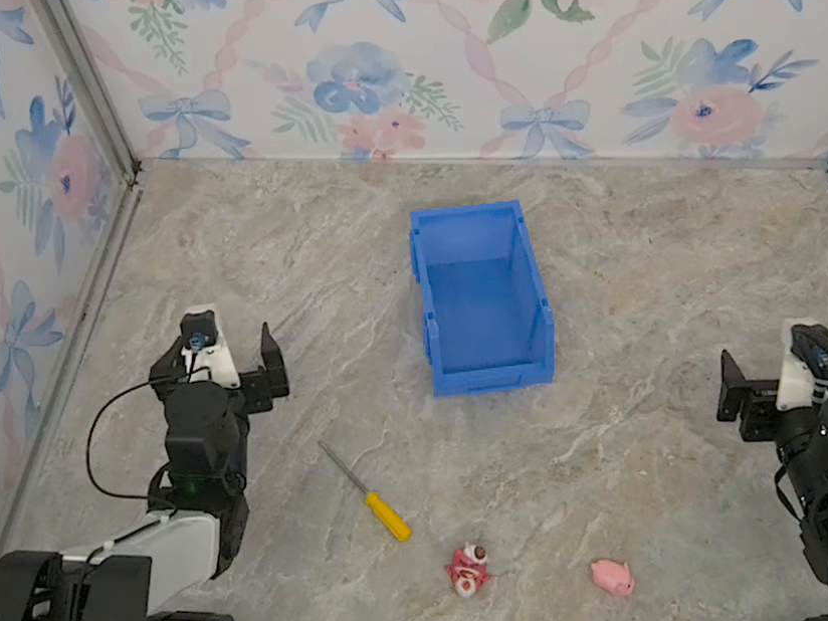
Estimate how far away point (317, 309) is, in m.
1.052
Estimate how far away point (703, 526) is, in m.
0.869
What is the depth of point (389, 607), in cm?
81.4
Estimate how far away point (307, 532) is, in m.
0.864
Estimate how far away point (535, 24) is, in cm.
106.3
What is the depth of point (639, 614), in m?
0.809
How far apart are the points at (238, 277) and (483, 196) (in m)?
0.395
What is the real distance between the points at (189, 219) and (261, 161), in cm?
16.1
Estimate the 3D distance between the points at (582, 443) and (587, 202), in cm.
40.5
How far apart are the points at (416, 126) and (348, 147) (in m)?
0.120
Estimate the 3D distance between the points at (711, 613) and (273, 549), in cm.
48.6
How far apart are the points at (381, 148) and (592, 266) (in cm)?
39.7
